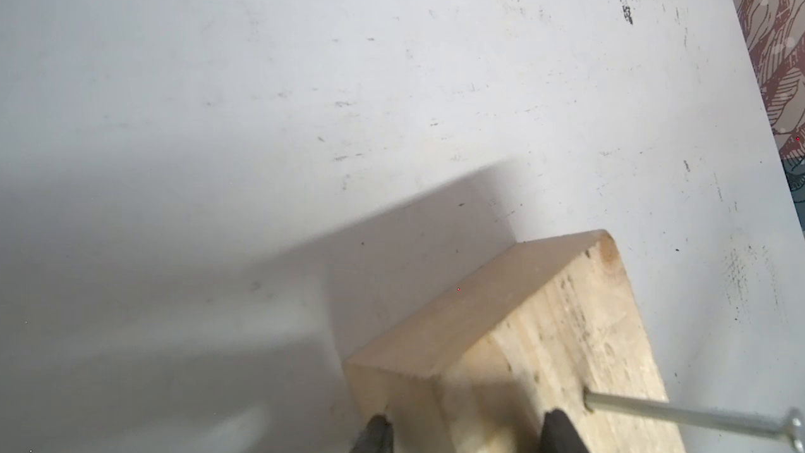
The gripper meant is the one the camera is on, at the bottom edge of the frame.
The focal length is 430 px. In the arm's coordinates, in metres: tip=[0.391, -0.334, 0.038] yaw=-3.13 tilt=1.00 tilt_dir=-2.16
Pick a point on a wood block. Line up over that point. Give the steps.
Wood block: at (548, 344)
Going straight down, the gripper lands at: (463, 431)
Offset right in the picture ≈ 0.017 m
Offset up in the picture ≈ 0.017 m
Picture right, in the arm's axes = (cos(yaw), sin(yaw)) = (cos(-3.13), sin(-3.13)) = (-1.000, -0.012)
Picture up, in the arm's axes = (-sin(yaw), cos(yaw)) = (0.012, -1.000)
Move = offset right * picture right + offset up * picture up = 0.017 * (-1.000, -0.012) + 0.017 * (0.012, -1.000) = (-0.017, -0.017) m
New position = tip + move = (0.391, -0.334) + (-0.017, -0.017) = (0.374, -0.351) m
Length of the move = sqrt((-0.017)^2 + (-0.017)^2) = 0.024 m
Already lined up (within 0.02 m)? 0.024 >= 0.02, so no
